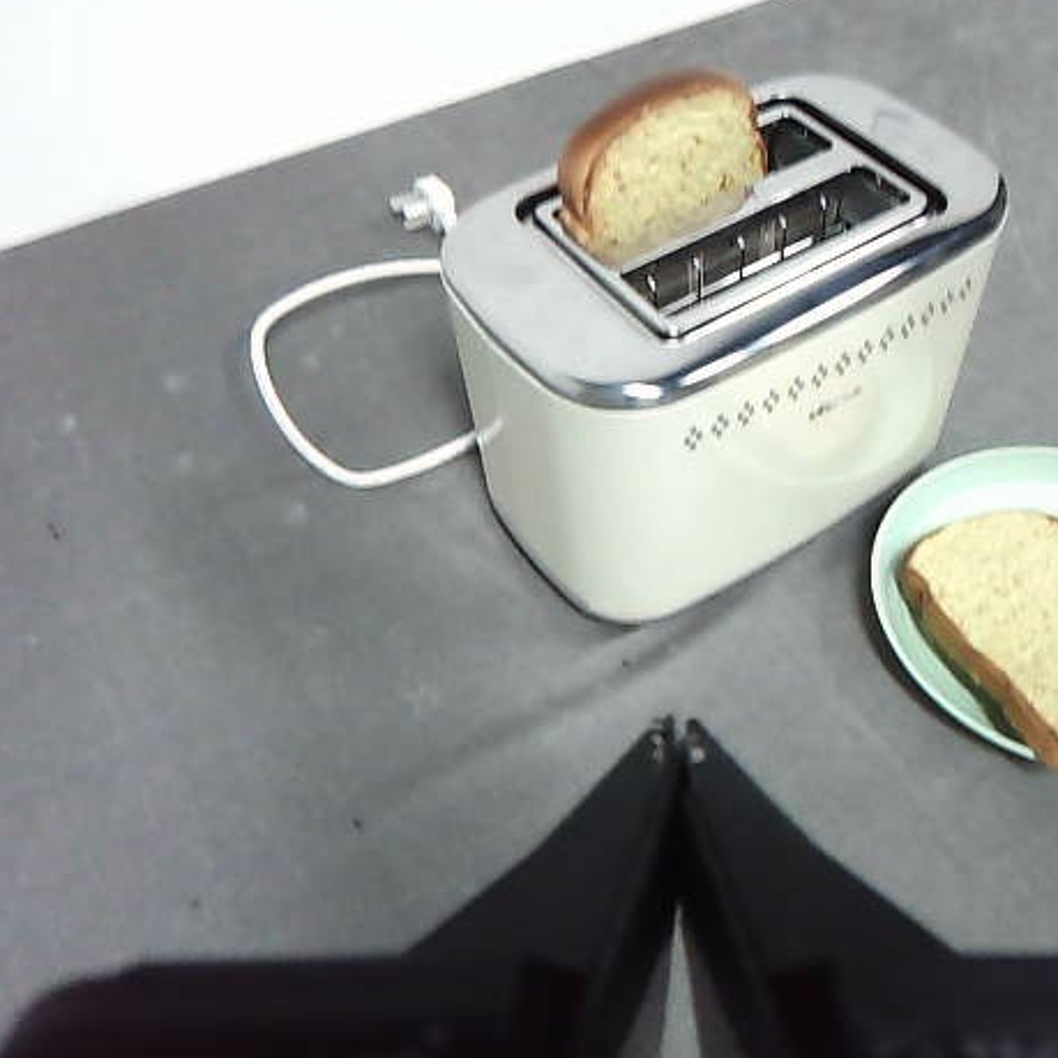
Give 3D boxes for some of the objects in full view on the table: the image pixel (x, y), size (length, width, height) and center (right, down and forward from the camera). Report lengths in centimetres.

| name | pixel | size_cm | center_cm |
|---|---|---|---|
| cream toaster | [653, 432] | [38.7, 27.3, 18.3] | [2.2, -10.6, 55.5] |

